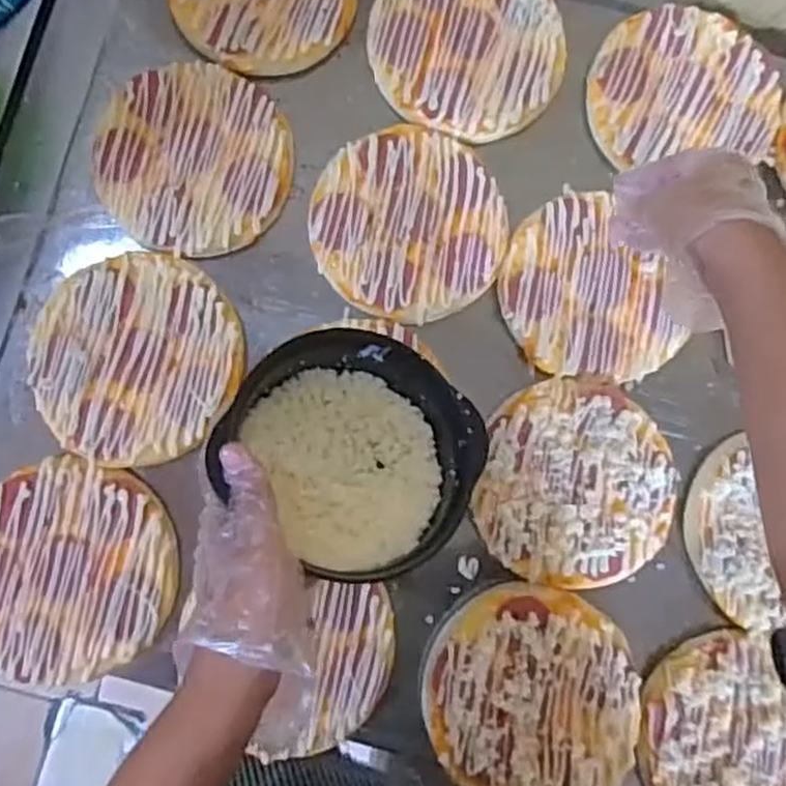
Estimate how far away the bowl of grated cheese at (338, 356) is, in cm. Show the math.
Endpoints: (251, 370), (452, 537)
True size ≈ 15.9 cm
Size in pixels = √((452 − 251)² + (537 − 370)²) = 261 px
Focal length ≈ 750 px
Depth = focal length × true size ÷ size in pixels = 750 × 15.9 ÷ 261 = 45.7 cm
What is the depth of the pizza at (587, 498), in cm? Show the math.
Endpoints: (577, 378), (577, 591)
True size ≈ 15.7 cm
Size in pixels = 591 − 378 = 213 px
Depth = focal length × true size ÷ size in pixels = 750 × 15.7 ÷ 213 = 55.3 cm
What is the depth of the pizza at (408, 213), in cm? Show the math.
Endpoints: (405, 123), (405, 325)
True size ≈ 15.5 cm
Size in pixels = 325 − 123 = 202 px
Depth = focal length × true size ÷ size in pixels = 750 × 15.5 ÷ 202 = 57.5 cm
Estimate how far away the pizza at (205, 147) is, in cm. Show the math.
Endpoints: (93, 159), (293, 159)
True size ≈ 15.2 cm
Size in pixels = 293 − 93 = 200 px
Depth = focal length × true size ÷ size in pixels = 750 × 15.2 ÷ 200 = 57.0 cm
